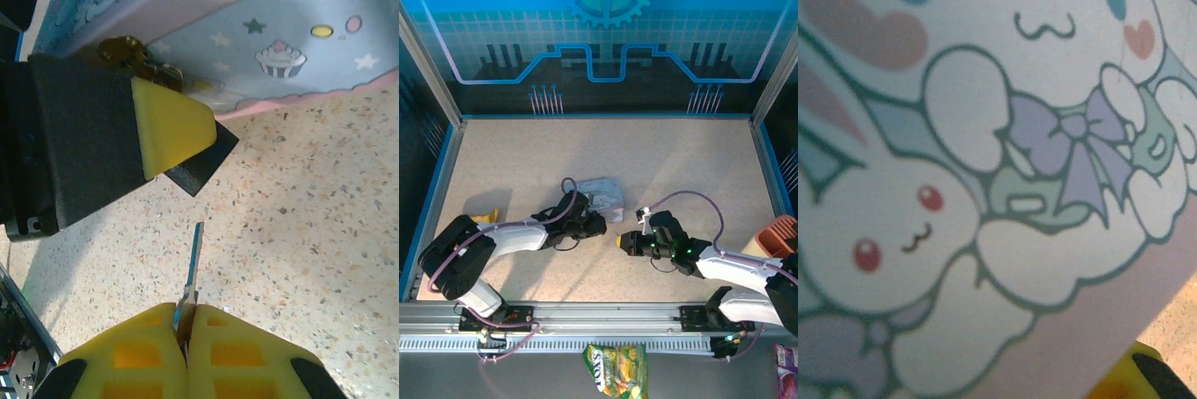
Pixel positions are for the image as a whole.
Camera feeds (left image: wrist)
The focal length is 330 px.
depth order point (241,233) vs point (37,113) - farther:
point (241,233)
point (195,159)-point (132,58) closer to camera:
point (132,58)
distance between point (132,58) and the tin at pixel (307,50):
60 mm
